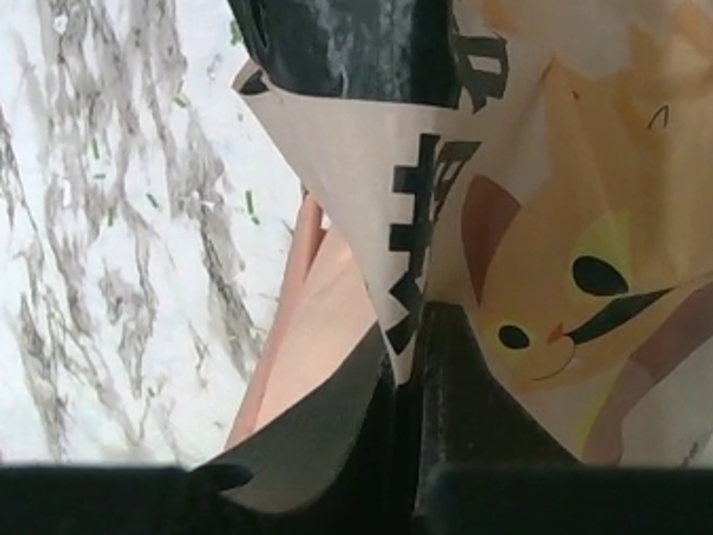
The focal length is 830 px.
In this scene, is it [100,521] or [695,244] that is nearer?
[100,521]

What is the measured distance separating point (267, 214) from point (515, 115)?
23.1 cm

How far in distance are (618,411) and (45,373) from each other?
0.41 meters

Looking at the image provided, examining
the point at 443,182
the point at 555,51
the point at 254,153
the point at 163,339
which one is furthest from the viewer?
the point at 163,339

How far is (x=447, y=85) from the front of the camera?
99mm

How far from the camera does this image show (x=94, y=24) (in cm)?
38.8

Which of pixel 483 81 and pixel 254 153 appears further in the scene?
pixel 254 153

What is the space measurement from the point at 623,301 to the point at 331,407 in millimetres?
89

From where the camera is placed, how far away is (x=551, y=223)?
0.14 metres

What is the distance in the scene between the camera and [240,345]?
0.39 metres

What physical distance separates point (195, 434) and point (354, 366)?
340 millimetres

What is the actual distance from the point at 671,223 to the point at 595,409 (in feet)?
0.15

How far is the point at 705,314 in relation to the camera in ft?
0.60

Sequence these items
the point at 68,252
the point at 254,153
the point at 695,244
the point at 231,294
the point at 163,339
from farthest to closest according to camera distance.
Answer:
the point at 68,252 → the point at 163,339 → the point at 231,294 → the point at 254,153 → the point at 695,244

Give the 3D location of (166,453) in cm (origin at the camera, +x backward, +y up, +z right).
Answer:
(-45.6, -9.7, -9.8)

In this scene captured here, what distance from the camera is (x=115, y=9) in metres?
0.38

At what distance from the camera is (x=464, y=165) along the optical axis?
0.385ft

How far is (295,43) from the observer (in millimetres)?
101

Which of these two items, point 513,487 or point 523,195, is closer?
point 513,487

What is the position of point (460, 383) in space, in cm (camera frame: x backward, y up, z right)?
(-10.3, -1.4, 1.3)

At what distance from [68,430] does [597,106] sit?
0.44 m

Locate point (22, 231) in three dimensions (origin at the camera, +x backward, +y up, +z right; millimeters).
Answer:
(-480, 21, -182)

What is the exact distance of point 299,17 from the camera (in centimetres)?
10.0
